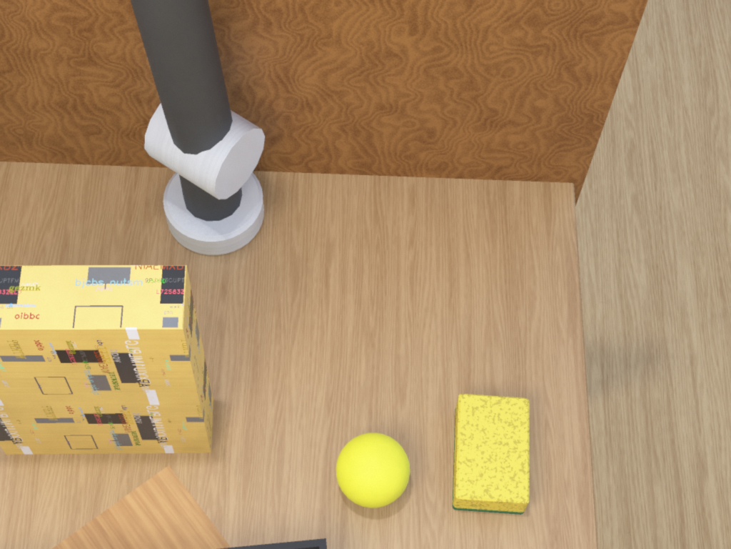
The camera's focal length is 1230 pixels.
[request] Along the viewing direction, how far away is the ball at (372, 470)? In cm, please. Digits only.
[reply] 107.3
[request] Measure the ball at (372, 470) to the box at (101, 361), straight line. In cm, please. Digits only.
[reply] 26.3
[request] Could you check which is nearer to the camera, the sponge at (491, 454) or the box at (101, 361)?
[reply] box
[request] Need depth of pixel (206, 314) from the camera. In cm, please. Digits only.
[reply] 121.1
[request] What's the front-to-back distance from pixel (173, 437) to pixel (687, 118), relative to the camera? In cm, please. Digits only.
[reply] 119.3
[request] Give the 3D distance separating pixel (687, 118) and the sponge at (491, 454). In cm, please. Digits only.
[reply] 135.9
